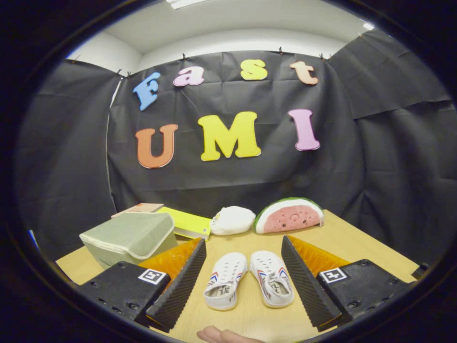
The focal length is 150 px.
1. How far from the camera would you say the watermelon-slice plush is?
0.557 m
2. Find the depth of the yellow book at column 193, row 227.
0.559 m
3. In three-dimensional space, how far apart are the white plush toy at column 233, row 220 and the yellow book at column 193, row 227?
0.167 m
